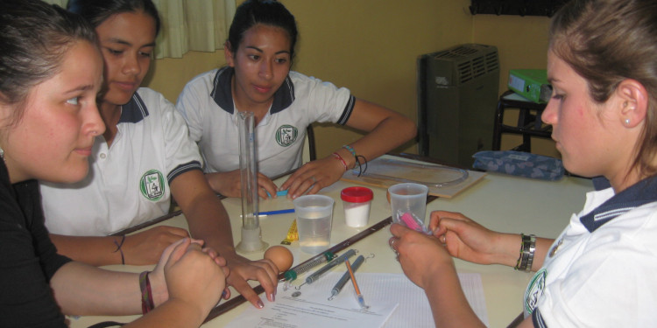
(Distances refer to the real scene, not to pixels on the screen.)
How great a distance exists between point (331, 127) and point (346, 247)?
1.92m

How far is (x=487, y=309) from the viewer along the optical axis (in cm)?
105

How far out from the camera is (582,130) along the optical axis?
0.89m

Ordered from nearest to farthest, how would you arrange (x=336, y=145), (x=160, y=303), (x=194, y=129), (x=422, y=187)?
(x=160, y=303) < (x=422, y=187) < (x=194, y=129) < (x=336, y=145)

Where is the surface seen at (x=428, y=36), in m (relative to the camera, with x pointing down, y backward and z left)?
(-0.87, -3.78, -0.68)

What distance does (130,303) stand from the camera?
106cm

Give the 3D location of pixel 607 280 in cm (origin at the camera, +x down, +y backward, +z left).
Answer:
(16, -75, -38)

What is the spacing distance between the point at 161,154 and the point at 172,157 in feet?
0.11

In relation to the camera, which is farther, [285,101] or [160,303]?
[285,101]

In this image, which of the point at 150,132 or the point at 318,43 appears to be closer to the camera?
the point at 150,132

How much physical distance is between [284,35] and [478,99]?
2.05 metres

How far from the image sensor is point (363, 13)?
323cm

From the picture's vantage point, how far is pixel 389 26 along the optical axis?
135 inches

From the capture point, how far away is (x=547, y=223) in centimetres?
142

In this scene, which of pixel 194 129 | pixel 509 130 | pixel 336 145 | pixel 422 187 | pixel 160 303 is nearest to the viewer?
pixel 160 303

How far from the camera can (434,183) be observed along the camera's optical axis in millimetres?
1666

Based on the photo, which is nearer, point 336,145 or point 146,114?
point 146,114

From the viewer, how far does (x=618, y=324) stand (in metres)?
0.75

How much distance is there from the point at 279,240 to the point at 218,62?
1.40 m

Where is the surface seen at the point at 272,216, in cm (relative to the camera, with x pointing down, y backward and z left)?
(14, -150, 15)

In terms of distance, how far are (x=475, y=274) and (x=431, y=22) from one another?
2879mm

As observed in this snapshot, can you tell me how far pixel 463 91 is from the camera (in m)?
3.41

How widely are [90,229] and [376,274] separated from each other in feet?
2.76
